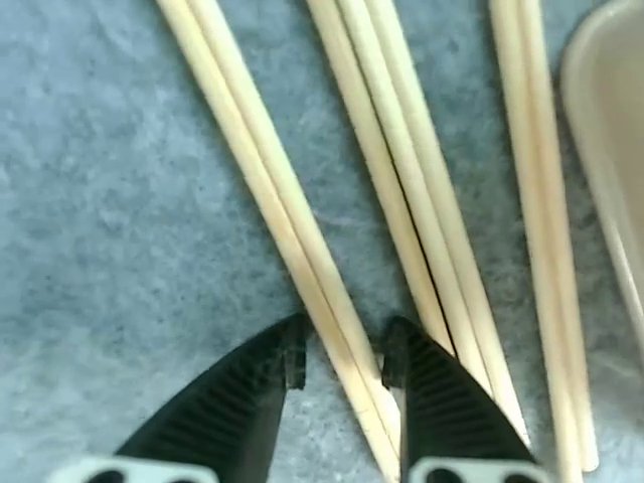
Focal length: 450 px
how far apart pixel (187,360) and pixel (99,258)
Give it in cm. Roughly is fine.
3

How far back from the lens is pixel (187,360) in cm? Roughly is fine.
12

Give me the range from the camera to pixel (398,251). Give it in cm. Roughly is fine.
11

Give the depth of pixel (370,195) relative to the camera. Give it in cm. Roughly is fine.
11

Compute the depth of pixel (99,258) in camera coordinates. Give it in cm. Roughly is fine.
11

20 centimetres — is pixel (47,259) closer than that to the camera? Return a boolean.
true

